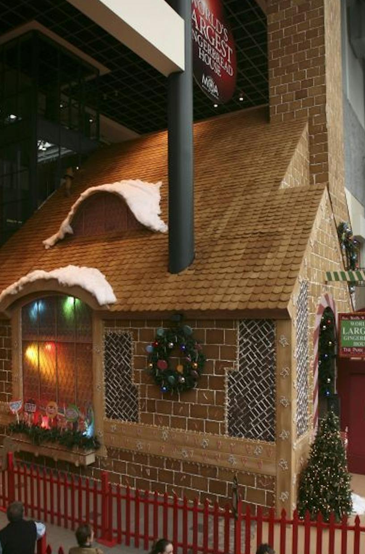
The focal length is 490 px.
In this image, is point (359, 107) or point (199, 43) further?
point (359, 107)

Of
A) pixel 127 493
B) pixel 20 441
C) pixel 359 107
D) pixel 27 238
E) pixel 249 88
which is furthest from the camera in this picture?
pixel 359 107

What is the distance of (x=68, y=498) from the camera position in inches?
370

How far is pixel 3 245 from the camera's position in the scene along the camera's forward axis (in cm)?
1472

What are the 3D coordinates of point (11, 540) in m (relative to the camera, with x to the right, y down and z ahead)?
(-1.78, 2.75, 4.93)

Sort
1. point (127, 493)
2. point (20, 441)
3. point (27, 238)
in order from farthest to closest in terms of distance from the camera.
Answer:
point (27, 238)
point (20, 441)
point (127, 493)

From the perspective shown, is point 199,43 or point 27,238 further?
point 27,238

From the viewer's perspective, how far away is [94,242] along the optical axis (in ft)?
38.3

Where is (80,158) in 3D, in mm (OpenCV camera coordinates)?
(-3347, -3873, 16850)

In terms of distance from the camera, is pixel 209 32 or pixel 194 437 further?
pixel 209 32

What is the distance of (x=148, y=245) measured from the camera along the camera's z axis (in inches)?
419

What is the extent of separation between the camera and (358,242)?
67.9ft

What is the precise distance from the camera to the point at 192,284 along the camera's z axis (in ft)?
29.2

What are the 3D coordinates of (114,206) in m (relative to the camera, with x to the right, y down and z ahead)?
(-1.58, -1.61, 11.70)

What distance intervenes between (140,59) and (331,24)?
22.9ft

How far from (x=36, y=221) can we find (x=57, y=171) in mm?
2279

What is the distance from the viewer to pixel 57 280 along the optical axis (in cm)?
994

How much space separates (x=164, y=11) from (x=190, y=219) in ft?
11.9

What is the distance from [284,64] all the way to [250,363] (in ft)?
27.1

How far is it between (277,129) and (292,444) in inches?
316

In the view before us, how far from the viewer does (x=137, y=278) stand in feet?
32.3

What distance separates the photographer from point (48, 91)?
16.1 metres

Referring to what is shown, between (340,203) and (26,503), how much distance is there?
9.48 m
